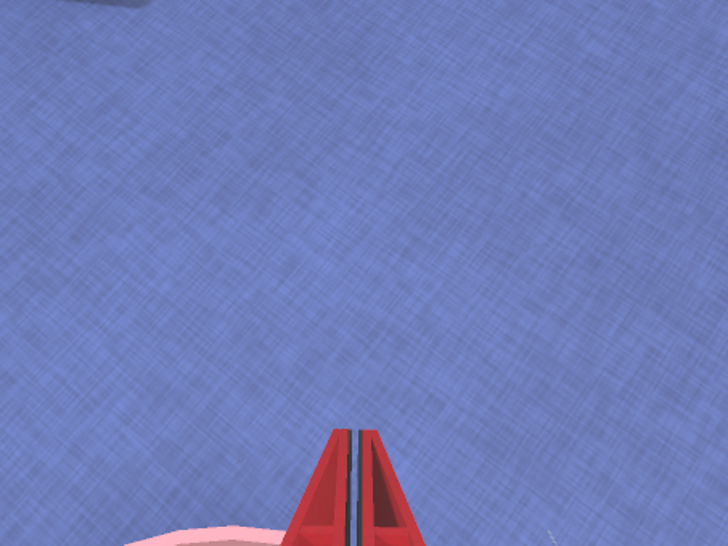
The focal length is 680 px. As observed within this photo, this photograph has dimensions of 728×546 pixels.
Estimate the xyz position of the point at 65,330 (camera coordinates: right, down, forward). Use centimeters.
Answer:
(-9.7, 1.9, 21.7)

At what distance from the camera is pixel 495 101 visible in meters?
0.246

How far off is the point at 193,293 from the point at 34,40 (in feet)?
0.408

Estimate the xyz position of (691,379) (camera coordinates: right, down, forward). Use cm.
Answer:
(10.1, 3.3, 21.1)

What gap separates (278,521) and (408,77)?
0.159 meters

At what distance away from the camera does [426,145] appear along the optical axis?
240mm

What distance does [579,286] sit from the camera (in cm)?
22.1

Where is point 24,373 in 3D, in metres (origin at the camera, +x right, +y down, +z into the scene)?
(-0.108, 0.032, 0.213)

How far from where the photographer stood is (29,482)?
0.201 metres

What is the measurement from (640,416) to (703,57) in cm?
13.7

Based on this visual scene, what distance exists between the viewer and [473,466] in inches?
7.96

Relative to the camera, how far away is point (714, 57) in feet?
0.825

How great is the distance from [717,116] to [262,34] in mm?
168

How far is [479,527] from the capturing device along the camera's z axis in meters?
0.196

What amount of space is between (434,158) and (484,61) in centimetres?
4.5

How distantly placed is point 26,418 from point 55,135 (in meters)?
0.101

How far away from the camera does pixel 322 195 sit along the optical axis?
233 mm

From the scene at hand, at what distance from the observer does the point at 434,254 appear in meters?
0.225
